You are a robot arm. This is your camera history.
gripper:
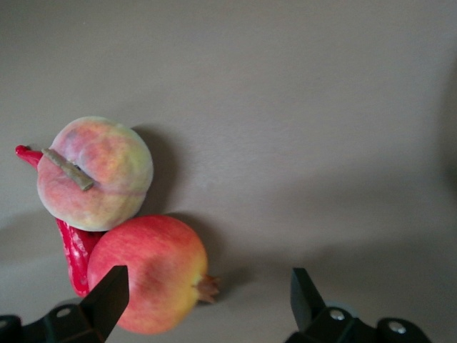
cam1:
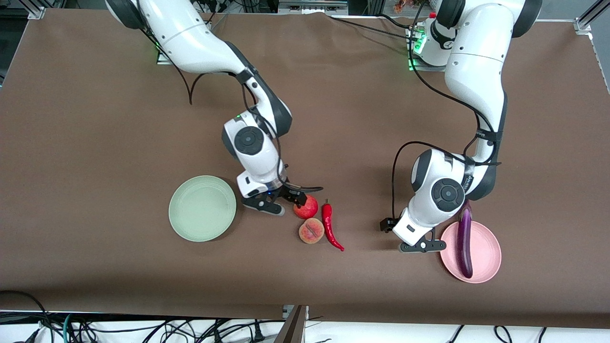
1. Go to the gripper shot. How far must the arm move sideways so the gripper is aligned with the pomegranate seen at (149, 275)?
3.7 centimeters to the left
